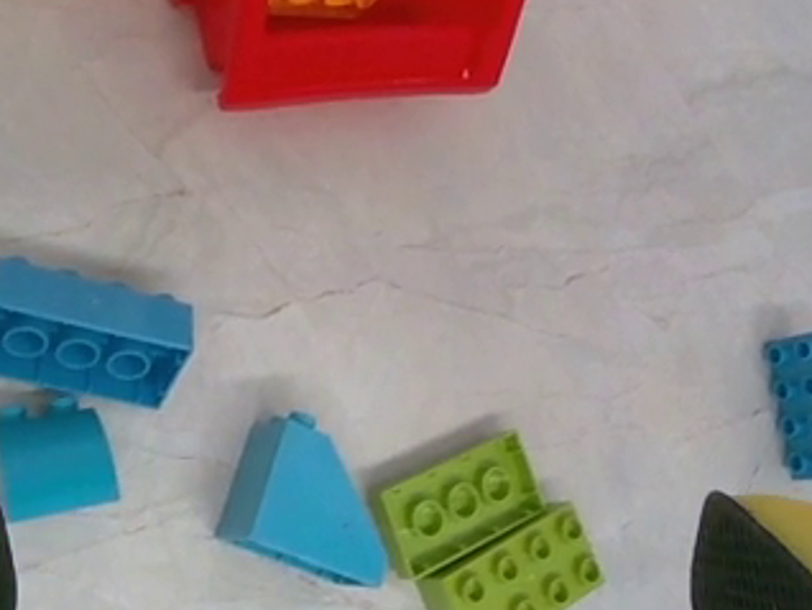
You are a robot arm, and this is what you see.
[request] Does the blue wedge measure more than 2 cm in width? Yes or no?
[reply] yes
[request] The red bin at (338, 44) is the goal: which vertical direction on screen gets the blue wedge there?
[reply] up
